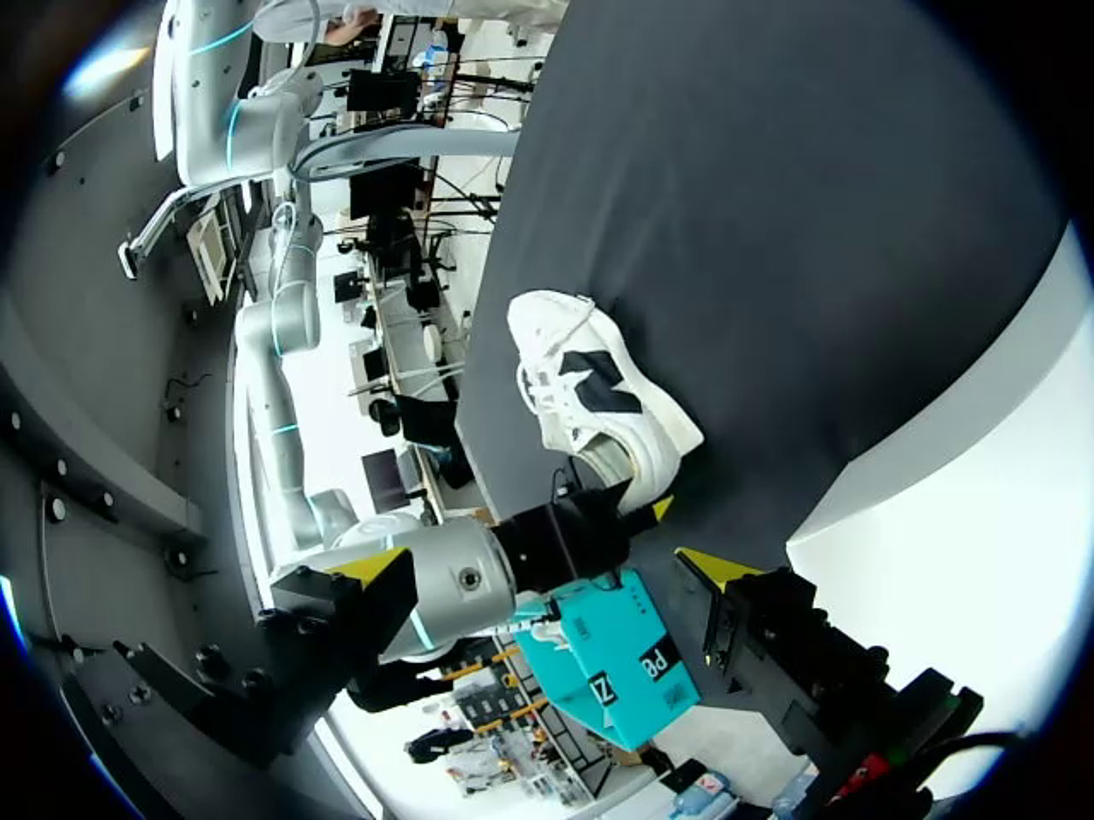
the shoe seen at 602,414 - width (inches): 5.1
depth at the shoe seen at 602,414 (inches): 13.8
